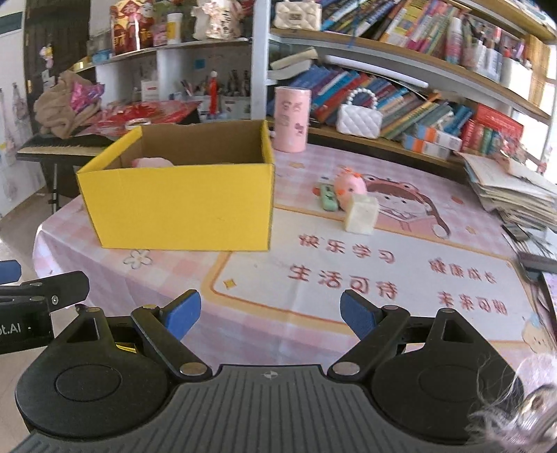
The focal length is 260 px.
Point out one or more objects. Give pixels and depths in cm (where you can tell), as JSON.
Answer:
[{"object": "yellow box", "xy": [181, 205], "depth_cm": 27.9}, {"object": "pink plush", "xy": [153, 162]}]

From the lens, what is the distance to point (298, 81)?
0.688 metres

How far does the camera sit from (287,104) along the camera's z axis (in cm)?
55.6

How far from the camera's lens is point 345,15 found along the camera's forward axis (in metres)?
0.511

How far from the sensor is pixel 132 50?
70.8 cm

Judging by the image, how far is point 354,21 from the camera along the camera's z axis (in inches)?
20.37

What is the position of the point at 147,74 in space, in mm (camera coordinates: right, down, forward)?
(-590, -767, 1001)

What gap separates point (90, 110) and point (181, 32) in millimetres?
507

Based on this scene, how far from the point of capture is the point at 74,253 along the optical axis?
30.7 cm

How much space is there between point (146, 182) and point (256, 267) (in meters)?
0.160

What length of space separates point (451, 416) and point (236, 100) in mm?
967

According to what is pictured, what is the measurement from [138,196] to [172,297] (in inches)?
4.71

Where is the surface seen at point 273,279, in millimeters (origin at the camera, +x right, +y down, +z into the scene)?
(6, 55, 294)

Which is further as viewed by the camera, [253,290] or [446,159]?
[446,159]

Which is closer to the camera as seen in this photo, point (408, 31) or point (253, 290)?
point (253, 290)

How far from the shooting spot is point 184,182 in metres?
0.262

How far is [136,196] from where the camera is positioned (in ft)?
0.879

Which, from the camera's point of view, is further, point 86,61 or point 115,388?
point 86,61
